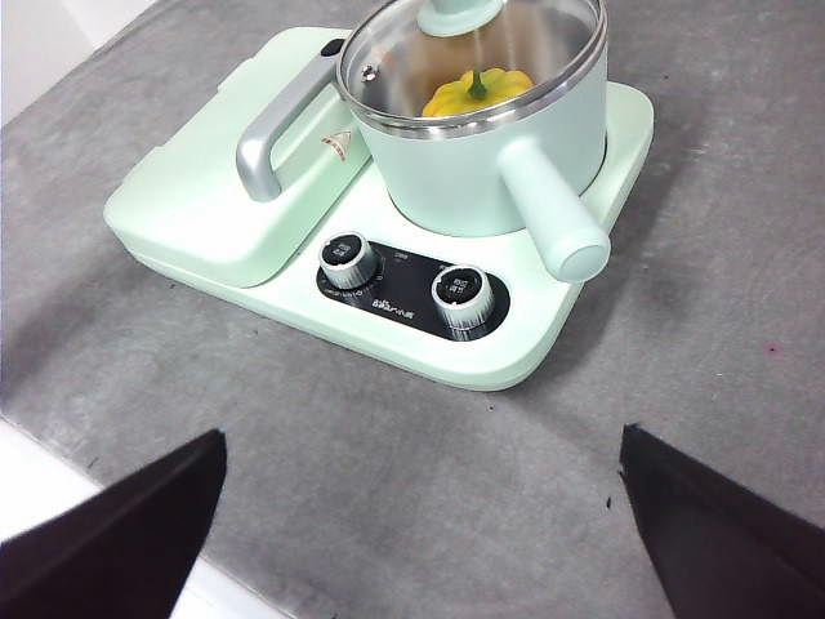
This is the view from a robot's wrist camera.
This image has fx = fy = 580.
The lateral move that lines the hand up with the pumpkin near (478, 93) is 3.5 cm right.
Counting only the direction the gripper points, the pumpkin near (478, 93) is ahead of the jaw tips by 28.5 cm.
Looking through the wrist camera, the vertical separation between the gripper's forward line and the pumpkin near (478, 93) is 6.5 cm up.
